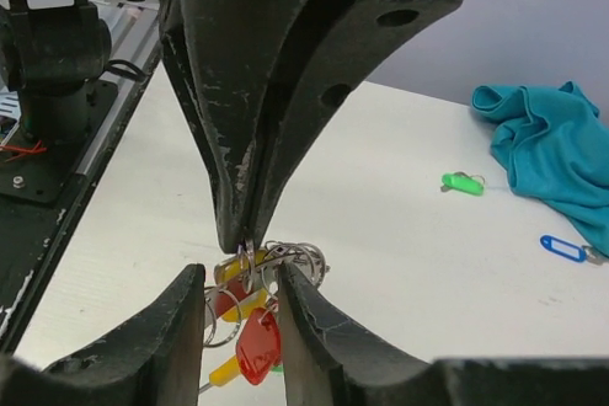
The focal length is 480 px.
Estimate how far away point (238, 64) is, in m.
0.098
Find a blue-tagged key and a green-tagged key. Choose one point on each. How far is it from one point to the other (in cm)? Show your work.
Blue-tagged key: pixel (560, 247), depth: about 51.1 cm
Green-tagged key: pixel (460, 182), depth: about 55.3 cm
Difference across the image: about 11.5 cm
Depth difference = 55.3 - 51.1 = 4.2 cm
Total distance = sqrt(difference across the image^2 + depth difference^2) = sqrt(11.5^2 + 4.2^2) = 12.2 cm
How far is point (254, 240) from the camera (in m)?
0.166
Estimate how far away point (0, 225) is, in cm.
40.2
